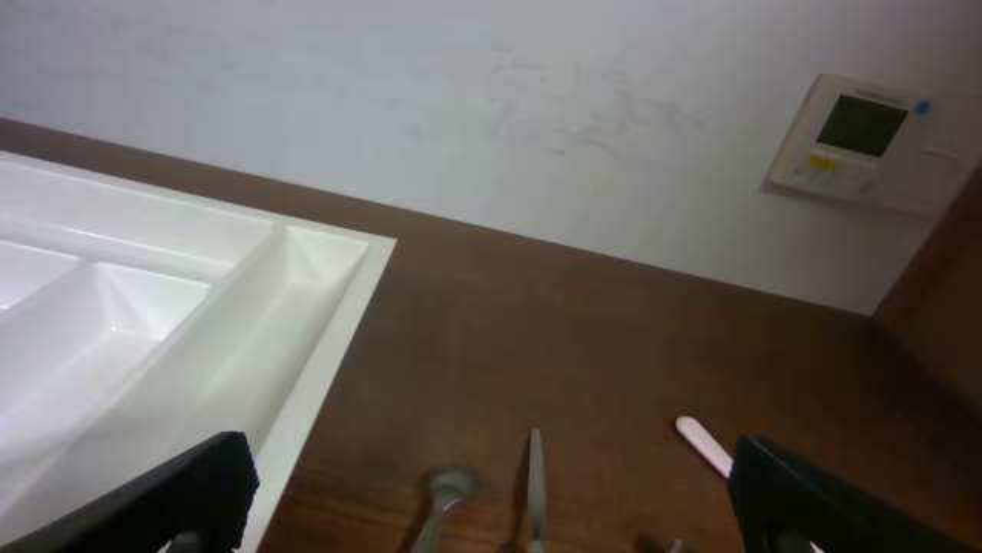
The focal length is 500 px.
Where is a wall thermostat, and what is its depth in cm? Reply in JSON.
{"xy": [852, 139], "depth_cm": 55.6}
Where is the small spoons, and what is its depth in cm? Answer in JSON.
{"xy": [442, 500], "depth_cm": 28.2}
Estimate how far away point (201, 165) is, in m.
0.607
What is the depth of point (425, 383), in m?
0.362
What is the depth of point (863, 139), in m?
0.556
